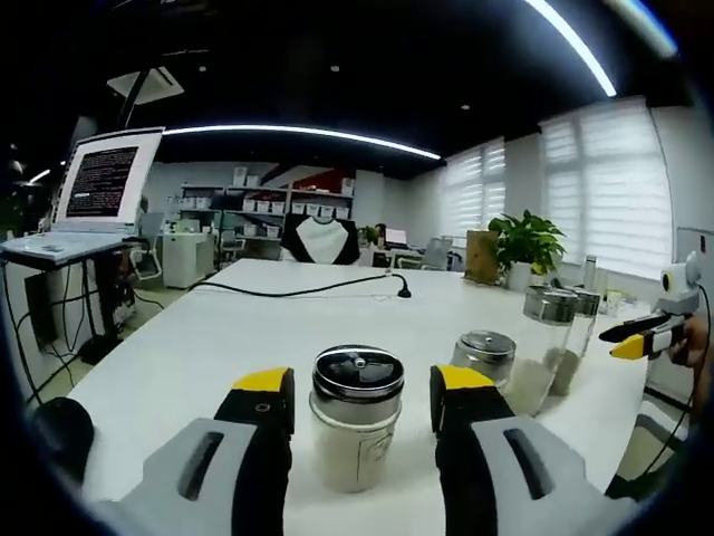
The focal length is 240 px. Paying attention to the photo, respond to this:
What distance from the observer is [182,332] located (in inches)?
9.67

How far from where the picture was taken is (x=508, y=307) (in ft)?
1.938

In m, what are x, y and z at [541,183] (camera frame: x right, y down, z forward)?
(2.092, -0.968, 2.076)

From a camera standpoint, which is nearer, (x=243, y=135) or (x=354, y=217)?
(x=243, y=135)

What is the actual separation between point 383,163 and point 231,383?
5.555m

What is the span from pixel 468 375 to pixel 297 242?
1249 millimetres

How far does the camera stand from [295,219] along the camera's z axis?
50.19 inches

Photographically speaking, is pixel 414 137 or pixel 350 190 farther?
pixel 350 190

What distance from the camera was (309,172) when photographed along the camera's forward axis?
487.9 centimetres

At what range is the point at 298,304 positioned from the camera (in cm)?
46.9

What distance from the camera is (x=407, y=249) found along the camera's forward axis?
3.459m

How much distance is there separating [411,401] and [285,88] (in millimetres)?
3309

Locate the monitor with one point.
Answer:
[103, 176]

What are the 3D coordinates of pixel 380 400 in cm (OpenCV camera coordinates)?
(0.7, 5.5, 8.5)

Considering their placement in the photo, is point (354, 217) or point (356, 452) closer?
point (356, 452)

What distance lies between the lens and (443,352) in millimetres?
307

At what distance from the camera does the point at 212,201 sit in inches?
124.29

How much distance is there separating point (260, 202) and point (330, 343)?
5.026 metres
